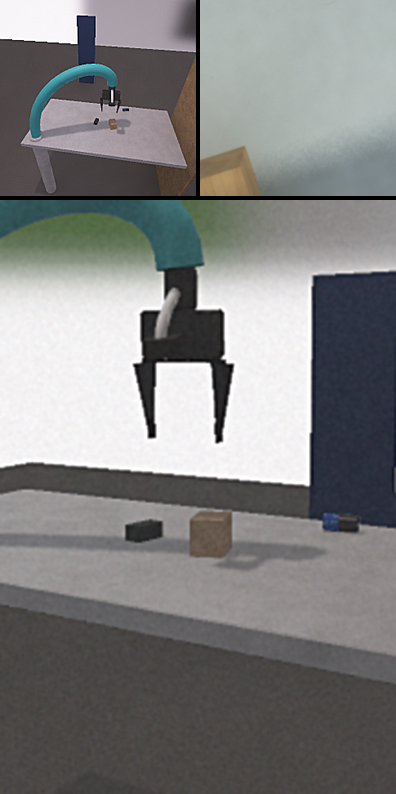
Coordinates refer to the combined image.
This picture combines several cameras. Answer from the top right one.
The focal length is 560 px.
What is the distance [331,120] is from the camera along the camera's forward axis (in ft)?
0.852

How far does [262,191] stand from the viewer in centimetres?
26.0

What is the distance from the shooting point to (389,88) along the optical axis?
0.260m

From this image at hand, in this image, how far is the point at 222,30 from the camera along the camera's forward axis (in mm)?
254

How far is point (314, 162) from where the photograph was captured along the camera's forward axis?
0.261 metres
